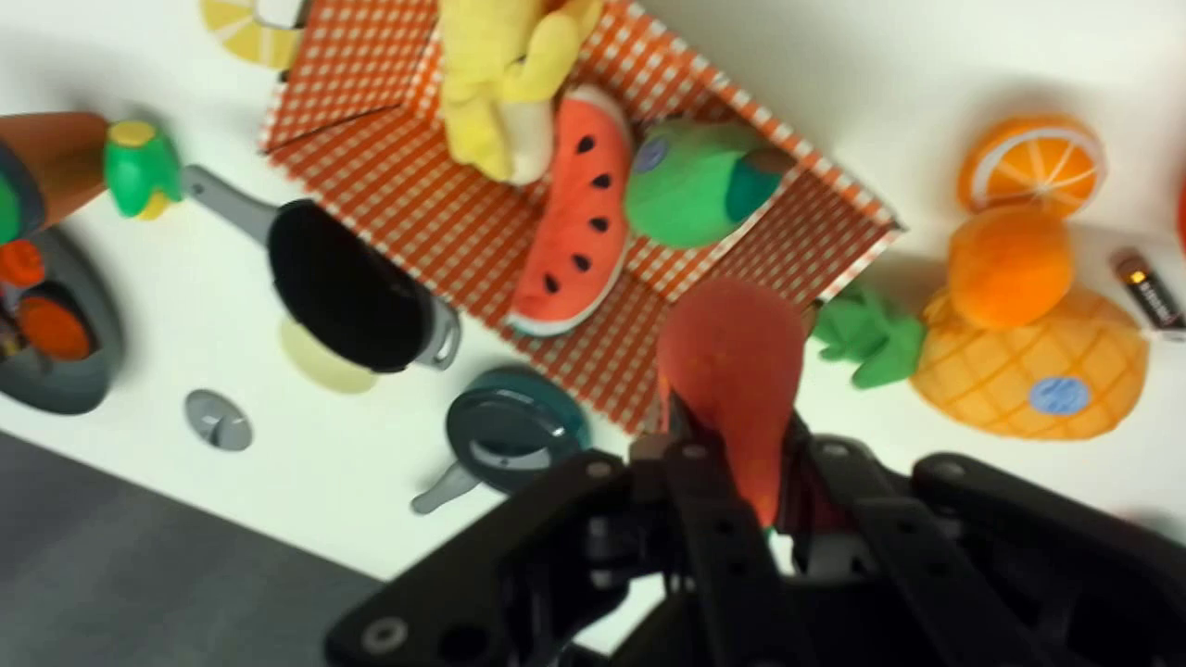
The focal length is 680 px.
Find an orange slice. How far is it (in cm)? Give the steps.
Position in the image: (1034, 172)
Edge pixels: (1028, 198), (1033, 115)
Size in the image = sqrt((1033 - 1028)**2 + (198 - 115)**2) = 83 px
Physical size ~ 3.7 cm
Depth = focal length * physical size / size in the image = 680 * 3.7 / 83 = 30.3 cm
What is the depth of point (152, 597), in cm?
114.4
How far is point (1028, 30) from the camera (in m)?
0.31
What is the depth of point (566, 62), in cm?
33.3
